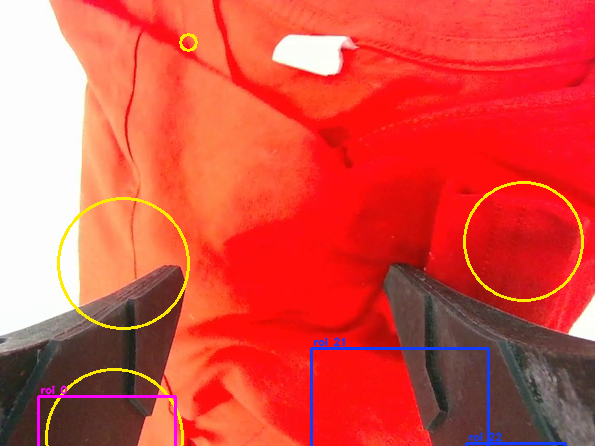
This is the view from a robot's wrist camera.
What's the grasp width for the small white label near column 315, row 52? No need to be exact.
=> 13 millimetres
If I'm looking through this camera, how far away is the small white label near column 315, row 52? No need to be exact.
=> 131 millimetres
